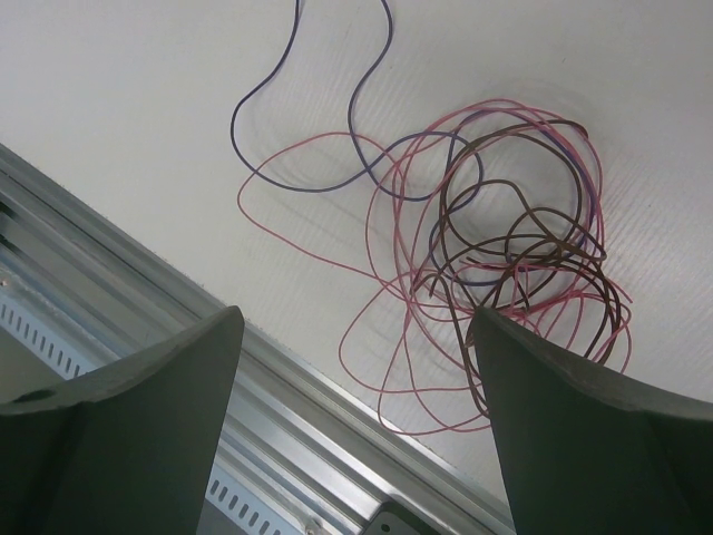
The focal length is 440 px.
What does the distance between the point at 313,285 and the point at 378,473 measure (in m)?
0.140

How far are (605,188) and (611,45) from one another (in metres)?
0.068

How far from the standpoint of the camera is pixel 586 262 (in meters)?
0.227

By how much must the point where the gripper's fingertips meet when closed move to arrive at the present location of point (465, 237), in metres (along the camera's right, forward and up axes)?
(0.063, 0.100, 0.038)

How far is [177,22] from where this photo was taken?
288mm

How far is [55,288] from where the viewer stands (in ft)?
1.251

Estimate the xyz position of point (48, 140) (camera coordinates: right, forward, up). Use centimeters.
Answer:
(-25.2, 35.1, 10.8)

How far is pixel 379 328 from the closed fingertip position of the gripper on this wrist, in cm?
13.3

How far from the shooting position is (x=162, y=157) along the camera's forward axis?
314 mm

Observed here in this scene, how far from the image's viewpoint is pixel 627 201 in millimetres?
218

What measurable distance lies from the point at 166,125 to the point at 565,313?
289 mm

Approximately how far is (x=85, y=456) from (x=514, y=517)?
102 mm

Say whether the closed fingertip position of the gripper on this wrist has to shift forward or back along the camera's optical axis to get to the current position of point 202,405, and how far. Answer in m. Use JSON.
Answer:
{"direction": "back", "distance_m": 0.035}

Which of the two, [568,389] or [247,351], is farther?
[247,351]

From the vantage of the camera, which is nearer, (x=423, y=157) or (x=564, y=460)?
(x=564, y=460)

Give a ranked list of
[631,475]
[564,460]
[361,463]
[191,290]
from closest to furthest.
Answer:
[631,475], [564,460], [361,463], [191,290]

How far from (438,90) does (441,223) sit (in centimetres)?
7.3

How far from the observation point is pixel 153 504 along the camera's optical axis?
3.48 inches

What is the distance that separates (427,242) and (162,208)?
200 mm

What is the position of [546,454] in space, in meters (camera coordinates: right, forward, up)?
(0.040, 0.092, -0.039)

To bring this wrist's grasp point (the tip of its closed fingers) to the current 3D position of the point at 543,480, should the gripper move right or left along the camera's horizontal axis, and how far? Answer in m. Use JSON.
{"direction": "right", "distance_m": 0.042}

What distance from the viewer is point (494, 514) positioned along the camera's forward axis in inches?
11.17

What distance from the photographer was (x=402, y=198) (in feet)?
0.846

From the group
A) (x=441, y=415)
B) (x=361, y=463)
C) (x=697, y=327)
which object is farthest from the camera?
(x=361, y=463)

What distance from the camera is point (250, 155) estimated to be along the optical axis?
288mm

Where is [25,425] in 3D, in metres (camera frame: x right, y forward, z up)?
(-0.043, 0.055, -0.020)

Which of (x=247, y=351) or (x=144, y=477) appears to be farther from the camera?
(x=247, y=351)
